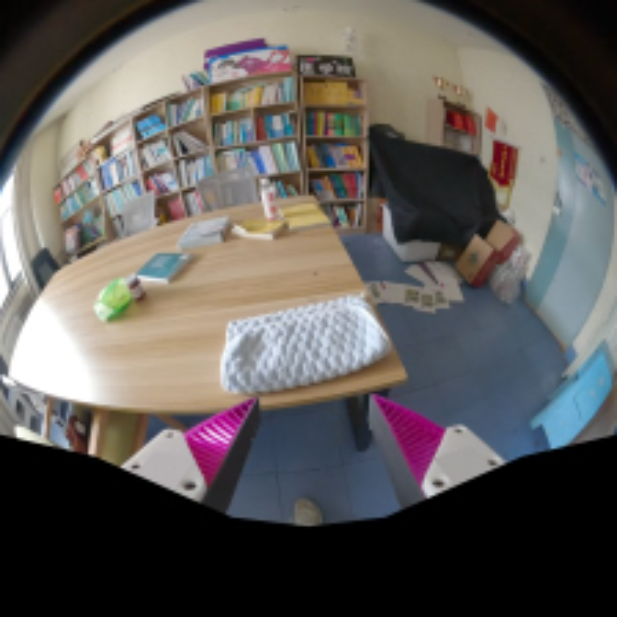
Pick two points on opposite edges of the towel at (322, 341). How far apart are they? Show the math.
Actual size ≈ 32.9 cm
Edges: (222, 364), (381, 328)
Size in the image = √((381 - 222)² + (364 - 328)²) = 163 px
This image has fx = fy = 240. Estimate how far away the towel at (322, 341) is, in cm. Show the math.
Distance from the camera = focal length · actual size / size in the image = 240 · 32.9 / 163 = 48.4 cm
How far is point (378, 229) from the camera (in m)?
2.474
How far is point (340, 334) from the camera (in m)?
0.505
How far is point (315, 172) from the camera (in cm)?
212.9
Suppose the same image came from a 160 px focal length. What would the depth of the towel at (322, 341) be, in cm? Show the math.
Distance from the camera = focal length · actual size / size in the image = 160 · 32.9 / 163 = 32.3 cm
